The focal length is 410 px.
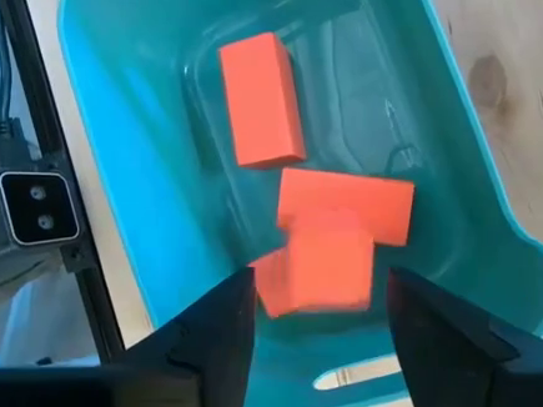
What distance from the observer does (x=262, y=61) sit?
0.198 metres

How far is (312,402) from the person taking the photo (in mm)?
151

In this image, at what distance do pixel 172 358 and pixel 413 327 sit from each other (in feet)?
0.165

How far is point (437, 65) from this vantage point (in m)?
0.167

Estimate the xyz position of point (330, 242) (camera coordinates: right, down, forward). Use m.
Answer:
(0.027, 0.018, 0.181)

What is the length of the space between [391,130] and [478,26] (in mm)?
65

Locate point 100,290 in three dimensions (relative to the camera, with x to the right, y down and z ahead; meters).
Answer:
(-0.114, 0.058, 0.272)

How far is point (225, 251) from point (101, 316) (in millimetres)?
109

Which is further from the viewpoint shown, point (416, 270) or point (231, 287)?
point (416, 270)

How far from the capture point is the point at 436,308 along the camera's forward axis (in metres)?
0.075

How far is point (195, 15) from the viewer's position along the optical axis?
22.3 centimetres

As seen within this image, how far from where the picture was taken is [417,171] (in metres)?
0.206

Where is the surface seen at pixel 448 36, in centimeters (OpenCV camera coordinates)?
(9.0, -8.4, 20.2)

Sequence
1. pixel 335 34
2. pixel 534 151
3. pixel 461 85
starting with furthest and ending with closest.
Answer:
pixel 335 34, pixel 534 151, pixel 461 85

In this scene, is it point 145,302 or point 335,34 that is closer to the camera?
point 145,302

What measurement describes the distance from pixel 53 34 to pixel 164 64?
110mm

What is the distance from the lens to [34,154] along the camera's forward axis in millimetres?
274

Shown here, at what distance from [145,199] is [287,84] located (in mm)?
90

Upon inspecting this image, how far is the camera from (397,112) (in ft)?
0.683

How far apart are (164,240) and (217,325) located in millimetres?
125

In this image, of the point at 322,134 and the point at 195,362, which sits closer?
the point at 195,362

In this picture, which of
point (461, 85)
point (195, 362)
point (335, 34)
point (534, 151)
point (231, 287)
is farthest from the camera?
point (335, 34)

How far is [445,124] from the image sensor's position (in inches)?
7.38
